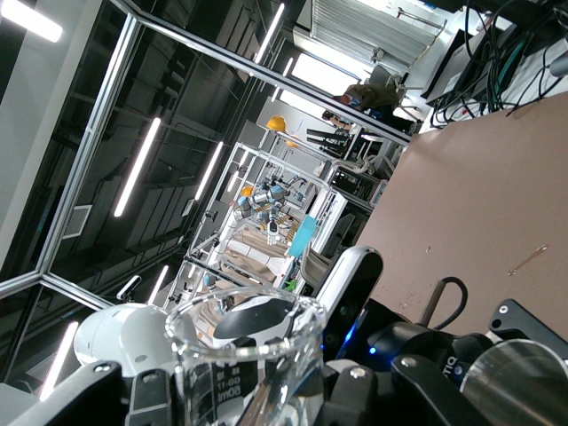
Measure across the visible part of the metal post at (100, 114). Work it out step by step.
Physical span ≈ 109.0 cm
Edge pixels: (42, 273), (135, 19)
Span in the image = √((135 − 42)² + (273 − 19)²) = 270 px
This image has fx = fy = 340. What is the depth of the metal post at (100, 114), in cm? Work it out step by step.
Distance from the camera = focal length × physical span ÷ span in the image = 340 × 109.0 ÷ 270 = 137.3 cm
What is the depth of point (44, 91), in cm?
240.0
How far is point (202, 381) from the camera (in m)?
0.097
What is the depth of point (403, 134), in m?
1.281
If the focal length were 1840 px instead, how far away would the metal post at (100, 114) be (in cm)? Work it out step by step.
Distance from the camera = focal length × physical span ÷ span in the image = 1840 × 109.0 ÷ 270 = 742.8 cm
